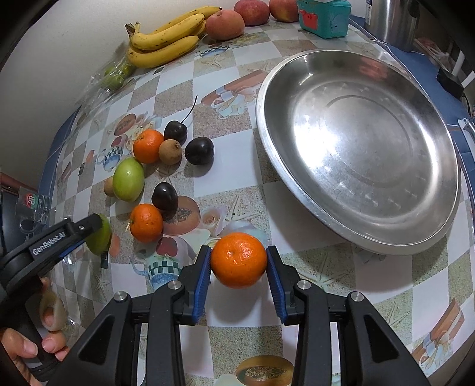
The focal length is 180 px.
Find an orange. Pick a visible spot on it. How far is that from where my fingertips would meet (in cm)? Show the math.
Where the fingertips would meet: at (237, 254), depth ≈ 12.9 cm
Orange: at (238, 255), depth ≈ 10.3 cm
Forward = object depth − fingertip depth = 10.3 − 12.9 = -2.6 cm
Right of the fingertips ≈ 0.0 cm
Down from the fingertips ≈ -0.7 cm
Straight-line distance = √(forward² + right² + down²) = √((-2.6)² + 0.0² + (-0.7)²) = 2.7 cm
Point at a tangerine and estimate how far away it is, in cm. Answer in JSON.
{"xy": [147, 144], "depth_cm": 17.0}
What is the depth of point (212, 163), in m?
0.18
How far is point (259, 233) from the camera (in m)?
0.15
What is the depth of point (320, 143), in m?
0.15
